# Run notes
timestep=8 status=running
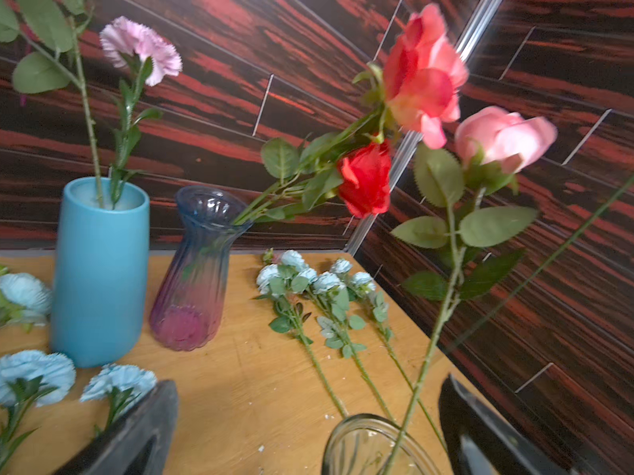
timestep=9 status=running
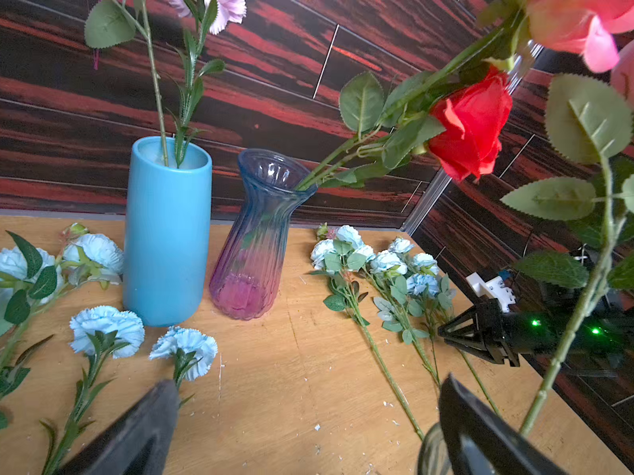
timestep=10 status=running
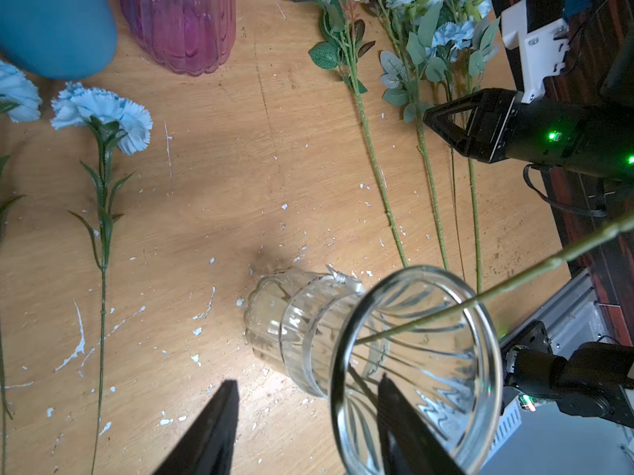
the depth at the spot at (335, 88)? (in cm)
37.4 centimeters

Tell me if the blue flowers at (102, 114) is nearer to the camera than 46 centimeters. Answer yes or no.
Yes

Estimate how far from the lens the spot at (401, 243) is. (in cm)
40.3 centimeters

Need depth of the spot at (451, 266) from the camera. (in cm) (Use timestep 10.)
44.5 centimeters

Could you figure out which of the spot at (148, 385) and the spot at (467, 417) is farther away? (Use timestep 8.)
The spot at (148, 385)

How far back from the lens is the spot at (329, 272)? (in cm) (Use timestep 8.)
70.5 centimeters

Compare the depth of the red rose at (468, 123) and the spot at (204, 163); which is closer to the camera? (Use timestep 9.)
The red rose at (468, 123)

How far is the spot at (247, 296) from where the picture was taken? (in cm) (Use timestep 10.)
29.6 centimeters

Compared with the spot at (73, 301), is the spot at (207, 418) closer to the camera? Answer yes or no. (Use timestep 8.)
No

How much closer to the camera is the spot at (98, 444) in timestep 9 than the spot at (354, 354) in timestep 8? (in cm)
48.4 centimeters

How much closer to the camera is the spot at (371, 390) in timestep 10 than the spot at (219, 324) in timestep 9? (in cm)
24.6 centimeters

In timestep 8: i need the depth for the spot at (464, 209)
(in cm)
23.0 centimeters

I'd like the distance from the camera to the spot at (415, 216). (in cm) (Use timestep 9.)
87.7 centimeters

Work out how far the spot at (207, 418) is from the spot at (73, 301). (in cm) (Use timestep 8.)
20.7 centimeters

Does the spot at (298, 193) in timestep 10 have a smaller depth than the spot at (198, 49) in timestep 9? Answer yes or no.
No

